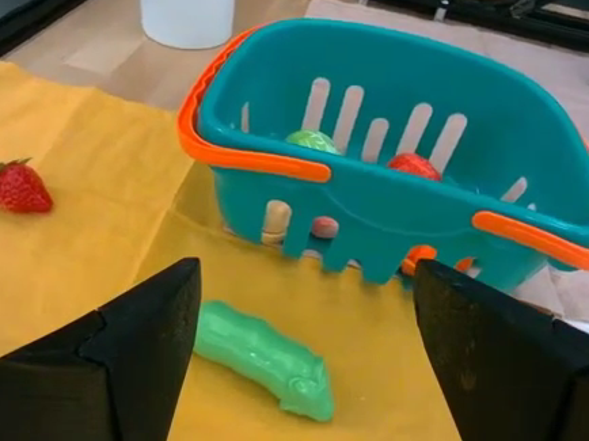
[request] Moving sideways at a steady speed, the strawberry @ <15, 190> would exit the picture slowest by heading which way, left or right? Answer in JSON.
[reply] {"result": "right"}
[request] Treating the image as a 2D array with row 0 at the bottom, is the smooth green pod in a higher-numbered row than the strawberry @ <15, 190>? Answer in JSON.
[reply] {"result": "no"}
[request] If you swept your eyes down from the top edge of the picture, which of the strawberry @ <15, 190> or the smooth green pod would you come to first? Answer in JSON.
[reply] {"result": "the strawberry"}
[request] With left and right reversed by mistake, which of the strawberry @ <15, 190> or the smooth green pod would be picked as 'the one on the right'? Answer in JSON.
[reply] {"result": "the strawberry"}
